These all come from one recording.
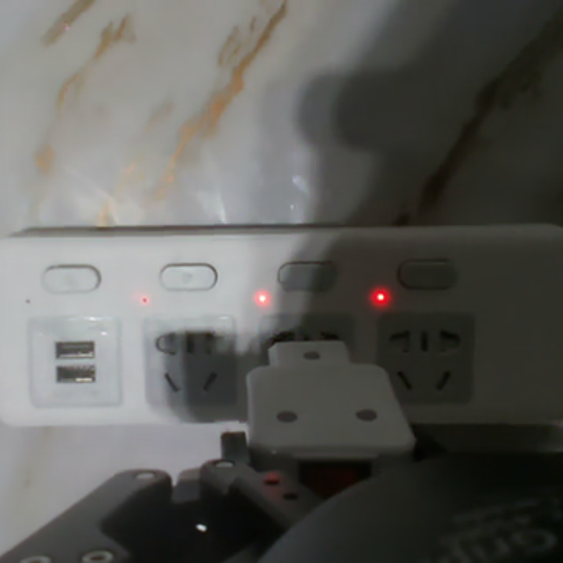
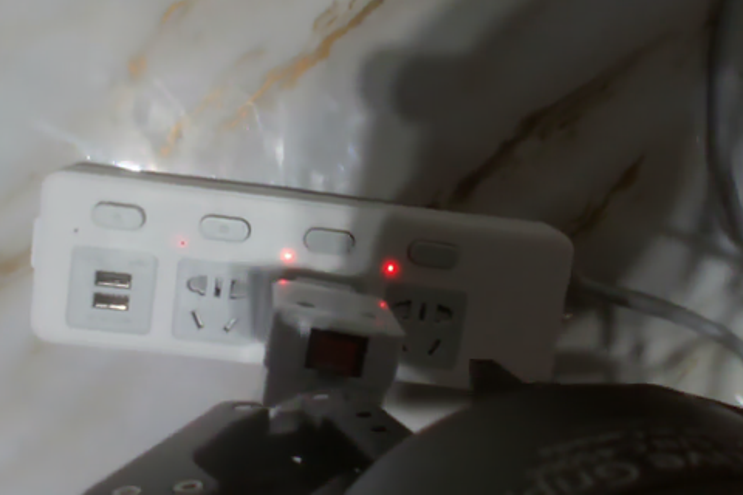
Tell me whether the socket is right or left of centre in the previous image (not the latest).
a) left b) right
b
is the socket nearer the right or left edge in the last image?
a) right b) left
b
